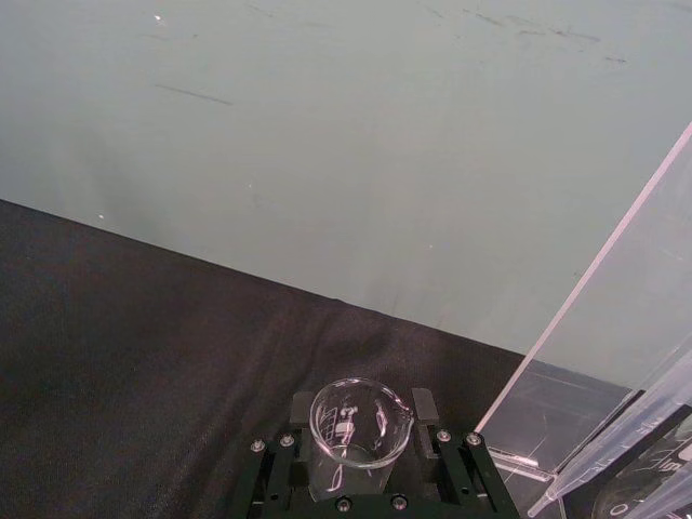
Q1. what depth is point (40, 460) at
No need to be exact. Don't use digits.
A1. eighteen centimetres

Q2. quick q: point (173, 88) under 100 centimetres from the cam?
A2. yes

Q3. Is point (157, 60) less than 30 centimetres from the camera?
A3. no

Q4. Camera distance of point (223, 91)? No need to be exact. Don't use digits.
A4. fifty-nine centimetres

